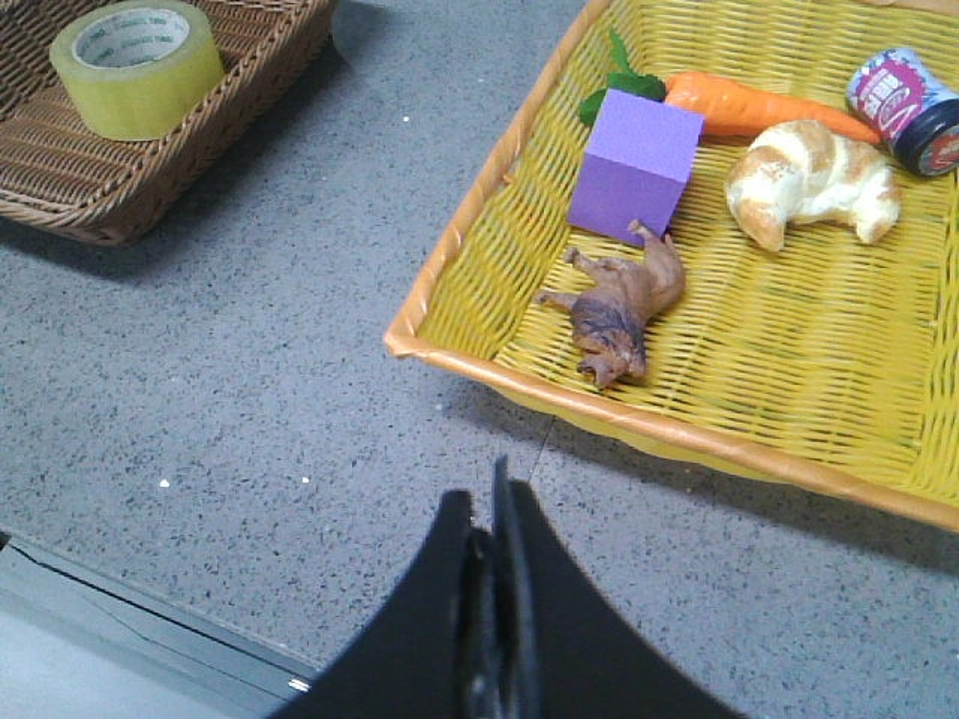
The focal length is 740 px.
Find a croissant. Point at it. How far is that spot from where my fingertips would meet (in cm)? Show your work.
Where the fingertips would meet: pixel (493, 544), depth ≈ 11.7 cm
Croissant: pixel (803, 173), depth ≈ 43.4 cm
Ahead = object depth − fingertip depth = 43.4 − 11.7 = 31.7 cm
Right of the fingertips ≈ 18.9 cm
Down from the fingertips ≈ -13.1 cm
Straight-line distance = √(ahead² + right² + down²) = √(31.7² + 18.9² + (-13.1)²) = 39.2 cm
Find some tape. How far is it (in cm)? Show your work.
Location: (108, 45)
Edge pixels: (74, 101), (209, 29)
Span in pixels = √((209 − 74)² + (101 − 29)²) = 153 px
Actual span ≈ 10.6 cm
Distance = focal length × actual span / span in pixels = 740 × 10.6 / 153 = 51.3 cm
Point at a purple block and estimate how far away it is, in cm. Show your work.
Location: (640, 149)
Edge pixels: (616, 237), (655, 102)
Span in pixels = √((655 − 616)² + (237 − 102)²) = 141 px
Actual span ≈ 8.1 cm
Distance = focal length × actual span / span in pixels = 740 × 8.1 / 141 = 42.5 cm
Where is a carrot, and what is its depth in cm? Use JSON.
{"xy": [737, 108], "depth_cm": 48.2}
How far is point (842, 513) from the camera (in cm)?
35.7
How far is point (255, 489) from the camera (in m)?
0.38
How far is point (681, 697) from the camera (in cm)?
6.2
